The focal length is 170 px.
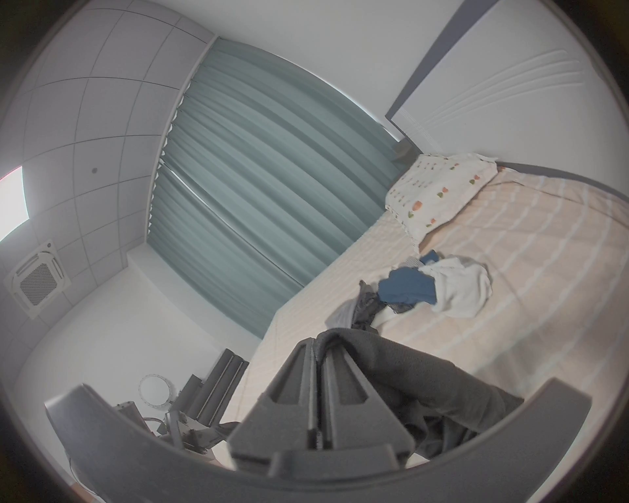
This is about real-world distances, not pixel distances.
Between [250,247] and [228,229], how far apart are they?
336 millimetres

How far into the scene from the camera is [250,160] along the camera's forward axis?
1.440m

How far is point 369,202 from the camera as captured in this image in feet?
4.667

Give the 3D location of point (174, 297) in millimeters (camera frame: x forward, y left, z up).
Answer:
(2224, 2265, -739)

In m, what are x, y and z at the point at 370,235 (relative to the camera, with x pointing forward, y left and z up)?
(1.083, -0.374, 0.108)

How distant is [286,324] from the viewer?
4.128 ft

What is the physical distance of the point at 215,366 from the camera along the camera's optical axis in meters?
2.016

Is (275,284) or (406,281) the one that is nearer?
(406,281)

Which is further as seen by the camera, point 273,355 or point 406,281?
point 273,355

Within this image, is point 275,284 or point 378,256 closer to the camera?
point 378,256

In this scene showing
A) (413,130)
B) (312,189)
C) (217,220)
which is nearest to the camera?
(413,130)

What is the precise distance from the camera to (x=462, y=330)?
0.265 metres

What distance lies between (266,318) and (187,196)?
2.008 meters

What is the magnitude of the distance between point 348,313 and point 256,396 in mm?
806

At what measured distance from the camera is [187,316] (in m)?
2.206

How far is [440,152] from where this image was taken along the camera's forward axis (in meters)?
0.679

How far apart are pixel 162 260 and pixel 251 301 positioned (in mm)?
1898

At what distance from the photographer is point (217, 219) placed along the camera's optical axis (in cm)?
179.7

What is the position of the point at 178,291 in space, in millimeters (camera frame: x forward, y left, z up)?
(2321, 2263, -660)

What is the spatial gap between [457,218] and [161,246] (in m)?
3.625

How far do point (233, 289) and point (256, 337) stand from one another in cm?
112.5

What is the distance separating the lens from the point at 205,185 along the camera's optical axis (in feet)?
5.372

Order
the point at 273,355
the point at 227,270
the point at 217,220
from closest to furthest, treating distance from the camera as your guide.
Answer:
1. the point at 273,355
2. the point at 217,220
3. the point at 227,270
